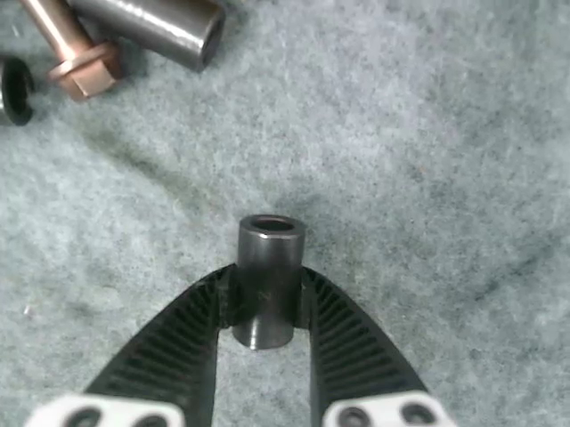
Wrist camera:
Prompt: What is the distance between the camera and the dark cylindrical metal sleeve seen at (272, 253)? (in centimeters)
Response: 10.7 cm

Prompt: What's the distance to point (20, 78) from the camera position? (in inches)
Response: 4.2 in

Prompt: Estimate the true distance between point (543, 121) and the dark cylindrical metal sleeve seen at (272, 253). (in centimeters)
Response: 9.7 cm

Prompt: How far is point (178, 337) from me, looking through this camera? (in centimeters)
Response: 9.4 cm

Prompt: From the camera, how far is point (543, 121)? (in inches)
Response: 5.0 in

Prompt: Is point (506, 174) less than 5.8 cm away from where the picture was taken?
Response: no

